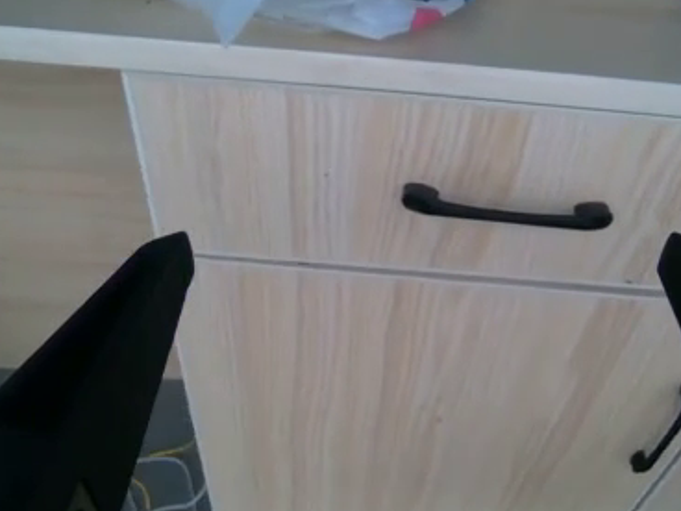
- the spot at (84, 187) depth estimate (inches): 37.4
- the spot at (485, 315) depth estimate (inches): 16.7
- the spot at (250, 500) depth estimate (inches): 24.7
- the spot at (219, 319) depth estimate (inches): 17.8
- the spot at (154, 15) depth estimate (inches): 13.2
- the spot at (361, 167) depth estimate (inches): 14.0
